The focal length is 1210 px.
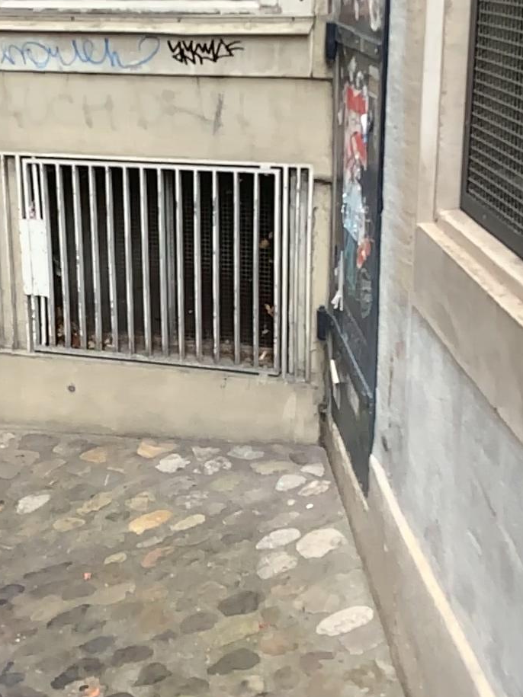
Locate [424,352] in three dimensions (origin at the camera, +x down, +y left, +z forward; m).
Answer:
(0.01, -0.29, 2.20)

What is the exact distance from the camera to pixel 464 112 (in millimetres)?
2072

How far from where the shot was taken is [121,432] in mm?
3580

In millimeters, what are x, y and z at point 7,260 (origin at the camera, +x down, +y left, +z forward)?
(-258, 751, 3533)

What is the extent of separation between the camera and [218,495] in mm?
3211

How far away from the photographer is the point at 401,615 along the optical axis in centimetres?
240

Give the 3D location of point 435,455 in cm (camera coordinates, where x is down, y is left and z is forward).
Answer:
(19, -30, 216)

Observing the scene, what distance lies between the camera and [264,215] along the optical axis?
337 cm

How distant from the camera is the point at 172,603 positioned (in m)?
2.75

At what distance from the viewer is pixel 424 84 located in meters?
2.14

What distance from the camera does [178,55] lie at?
318cm

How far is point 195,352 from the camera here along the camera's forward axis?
11.6ft
